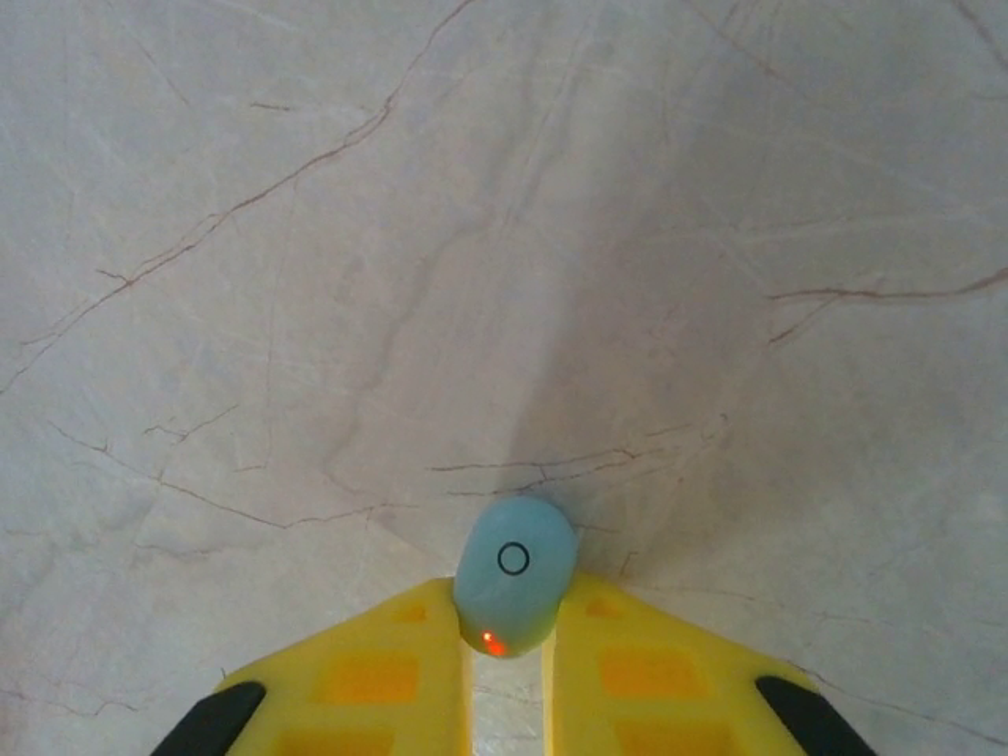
Measured end to end, the tiny pale blue earbud at column 520, row 558 is approximately 2.1 centimeters.
From the image, the width of the tiny pale blue earbud at column 520, row 558 is estimated at 1.4 centimeters.
